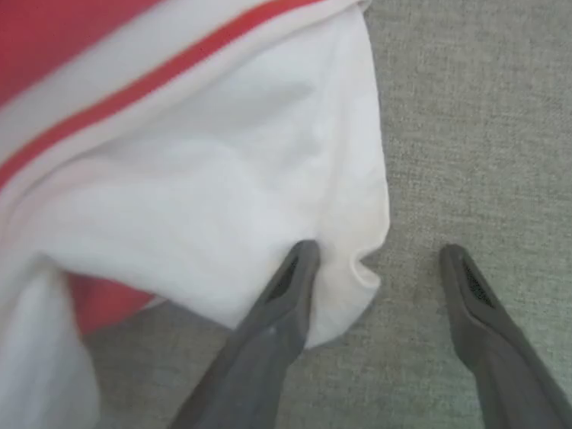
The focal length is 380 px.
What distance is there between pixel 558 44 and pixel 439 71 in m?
0.037

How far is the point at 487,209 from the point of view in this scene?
0.096 m

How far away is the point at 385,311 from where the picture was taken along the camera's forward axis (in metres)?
0.096

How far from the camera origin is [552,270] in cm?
8.8

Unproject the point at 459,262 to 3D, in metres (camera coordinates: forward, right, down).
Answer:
(0.088, 0.043, 0.012)

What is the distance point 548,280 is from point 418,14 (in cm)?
8.9

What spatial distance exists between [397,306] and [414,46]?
3.08 inches

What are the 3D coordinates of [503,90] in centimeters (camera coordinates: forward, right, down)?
(10.1, 6.4, -3.7)

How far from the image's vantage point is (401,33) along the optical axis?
0.366ft

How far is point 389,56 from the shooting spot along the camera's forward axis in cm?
11.1

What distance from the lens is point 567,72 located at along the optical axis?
0.318ft

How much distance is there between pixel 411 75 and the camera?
0.357 ft

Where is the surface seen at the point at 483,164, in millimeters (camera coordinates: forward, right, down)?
(98, 56, -14)

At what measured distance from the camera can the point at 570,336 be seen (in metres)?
0.084

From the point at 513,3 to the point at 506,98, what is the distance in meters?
0.032

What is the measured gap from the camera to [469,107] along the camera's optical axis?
10.3cm

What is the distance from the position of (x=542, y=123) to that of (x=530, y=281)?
46 millimetres

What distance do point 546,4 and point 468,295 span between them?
0.095 metres
